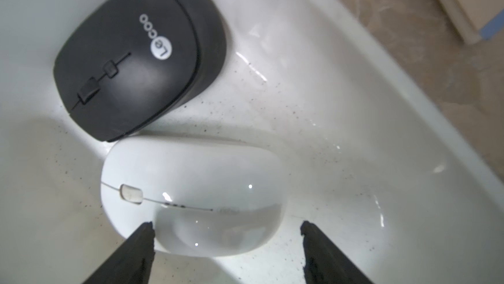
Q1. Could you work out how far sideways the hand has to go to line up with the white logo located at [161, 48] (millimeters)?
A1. 33 millimeters left.

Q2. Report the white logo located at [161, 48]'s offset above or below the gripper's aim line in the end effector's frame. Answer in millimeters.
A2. The gripper should go 76 millimeters up.

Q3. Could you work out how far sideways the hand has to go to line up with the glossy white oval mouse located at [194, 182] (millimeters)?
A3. 18 millimeters left.

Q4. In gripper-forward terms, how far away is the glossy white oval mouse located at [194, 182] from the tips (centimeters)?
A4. 1.6 centimeters or so.

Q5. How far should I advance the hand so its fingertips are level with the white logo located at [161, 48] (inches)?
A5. 1.4 inches in the pointing direction.

